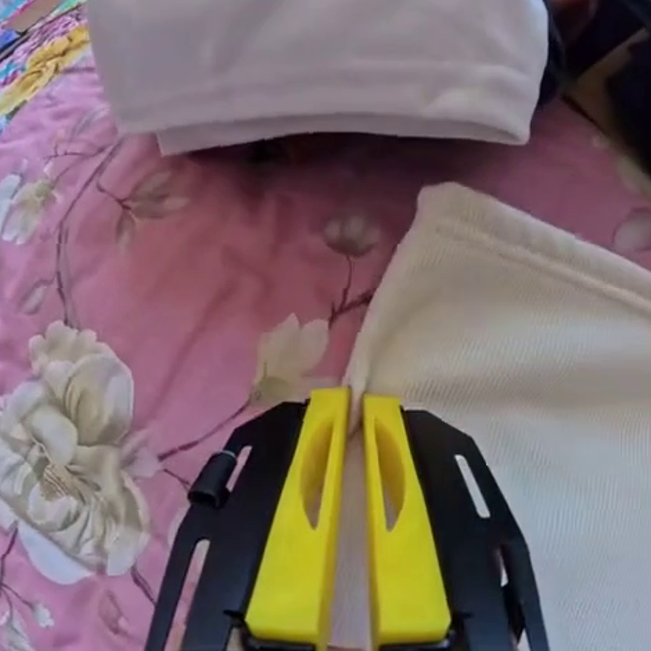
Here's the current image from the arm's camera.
Give me the range from the camera to the surface at <75, 359>.
A. 23.0 cm
B. 48.6 cm
C. 70.6 cm
D. 33.4 cm
Answer:
A
Work out how far the surface at <281, 313> is from the surface at <596, 236>.
A. 18.8 cm
B. 8.7 cm
Answer:
A
Which is the more faraway one, the surface at <233, 115> or the surface at <281, 313>?
A. the surface at <281, 313>
B. the surface at <233, 115>
Answer:
A
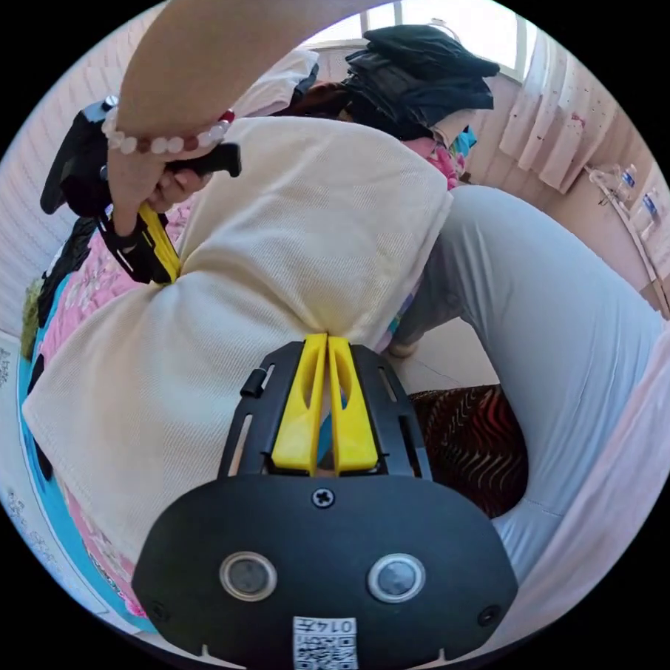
Give me the range from the camera to the surface at <419, 505>.
A. 9.3 cm
B. 6.3 cm
C. 2.9 cm
D. 4.3 cm
Answer:
D
Work out how far the surface at <273, 506> is from the surface at <419, 505>.
A. 2.6 cm
B. 5.9 cm
C. 3.9 cm
Answer:
C
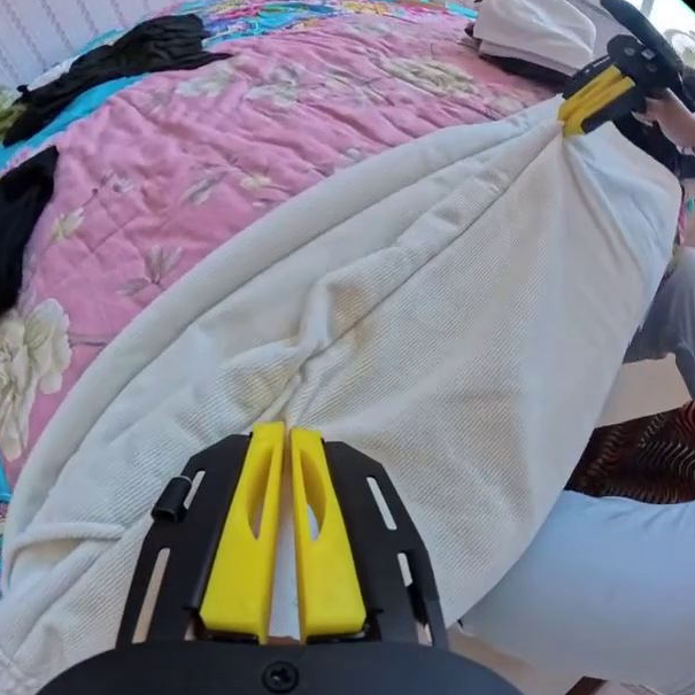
Give me the range from the camera to the surface at <120, 163>.
A. 30.9 cm
B. 3.5 cm
C. 15.0 cm
D. 7.3 cm
Answer:
A
Work out how far the surface at <85, 278> is from the surface at <275, 170>.
A. 35.3 cm
B. 20.8 cm
C. 12.3 cm
Answer:
B
